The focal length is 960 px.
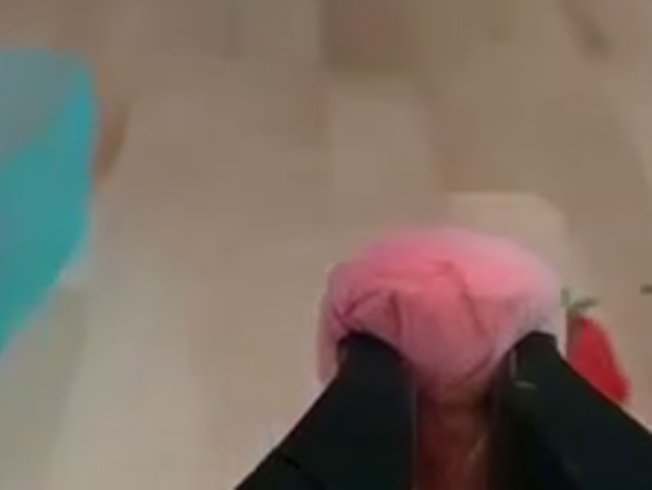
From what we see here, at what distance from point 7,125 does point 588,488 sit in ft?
1.141

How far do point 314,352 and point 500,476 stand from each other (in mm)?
255

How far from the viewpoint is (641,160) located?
44.0 centimetres

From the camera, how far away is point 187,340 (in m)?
0.342

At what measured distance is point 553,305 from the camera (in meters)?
0.108

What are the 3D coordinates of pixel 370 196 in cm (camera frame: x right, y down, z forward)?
(2.0, -2.1, 41.3)

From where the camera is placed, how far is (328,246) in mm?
385

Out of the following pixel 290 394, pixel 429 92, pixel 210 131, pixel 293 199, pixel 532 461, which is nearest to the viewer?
pixel 532 461

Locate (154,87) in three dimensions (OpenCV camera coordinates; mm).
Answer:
(-85, -79, 476)

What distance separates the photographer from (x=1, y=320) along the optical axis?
333 millimetres

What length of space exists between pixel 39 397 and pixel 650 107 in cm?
32.5

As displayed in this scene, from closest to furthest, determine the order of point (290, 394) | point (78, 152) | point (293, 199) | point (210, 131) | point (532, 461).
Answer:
1. point (532, 461)
2. point (290, 394)
3. point (78, 152)
4. point (293, 199)
5. point (210, 131)

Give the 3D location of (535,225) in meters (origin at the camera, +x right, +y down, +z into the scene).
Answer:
(0.088, -0.008, 0.399)

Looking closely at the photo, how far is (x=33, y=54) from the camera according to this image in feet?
1.174

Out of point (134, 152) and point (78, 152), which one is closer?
point (78, 152)

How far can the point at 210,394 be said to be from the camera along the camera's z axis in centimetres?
32.4

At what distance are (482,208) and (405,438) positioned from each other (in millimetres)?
338

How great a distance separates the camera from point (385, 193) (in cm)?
41.3

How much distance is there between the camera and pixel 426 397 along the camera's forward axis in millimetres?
97

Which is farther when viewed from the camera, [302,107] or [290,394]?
[302,107]

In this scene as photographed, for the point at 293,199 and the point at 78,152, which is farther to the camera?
the point at 293,199

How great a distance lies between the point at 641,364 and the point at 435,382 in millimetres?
264

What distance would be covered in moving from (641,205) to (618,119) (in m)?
0.071
